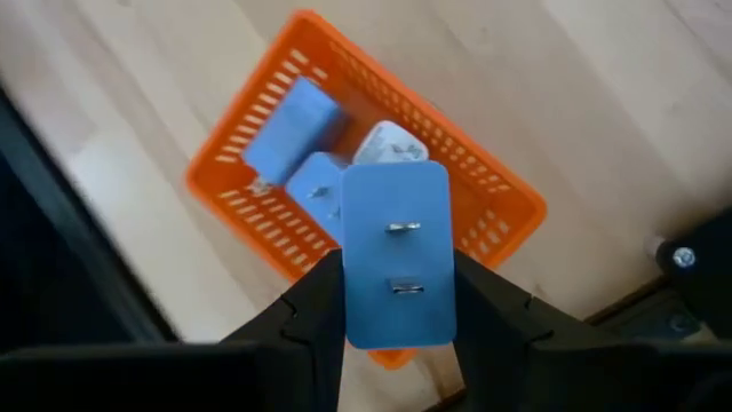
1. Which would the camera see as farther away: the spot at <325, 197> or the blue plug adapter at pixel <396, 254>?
spot at <325, 197>
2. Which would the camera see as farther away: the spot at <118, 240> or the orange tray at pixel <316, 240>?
spot at <118, 240>
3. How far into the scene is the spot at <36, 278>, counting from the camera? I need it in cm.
30.1
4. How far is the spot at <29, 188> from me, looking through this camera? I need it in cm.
29.1
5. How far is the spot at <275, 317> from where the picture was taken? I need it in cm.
6.6
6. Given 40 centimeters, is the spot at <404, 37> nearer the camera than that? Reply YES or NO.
YES
